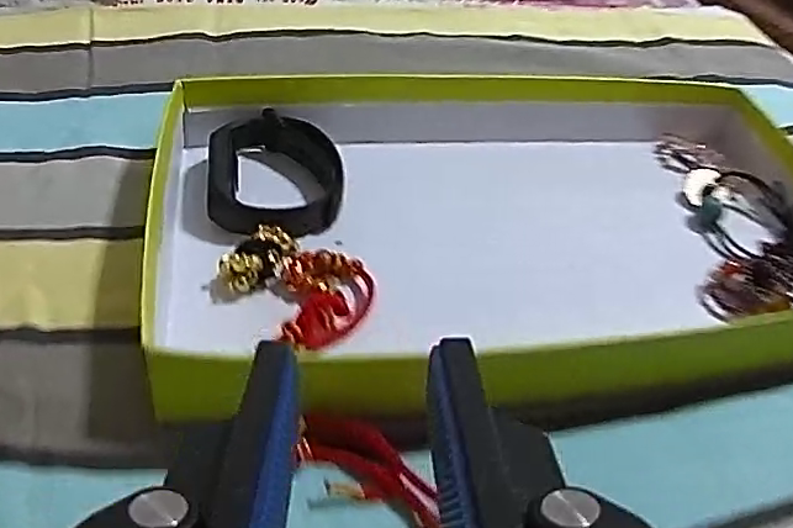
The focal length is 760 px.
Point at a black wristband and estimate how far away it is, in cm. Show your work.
Position in the image: (270, 135)
Opposite edges: (207, 169), (342, 176)
Span in pixels = √((342 - 207)² + (176 - 169)²) = 135 px
Physical span ≈ 5.3 cm
Distance = focal length · physical span / span in pixels = 760 · 5.3 / 135 = 29.8 cm
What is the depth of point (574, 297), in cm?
27.2
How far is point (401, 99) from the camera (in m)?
0.33
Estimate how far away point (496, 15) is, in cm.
45.8
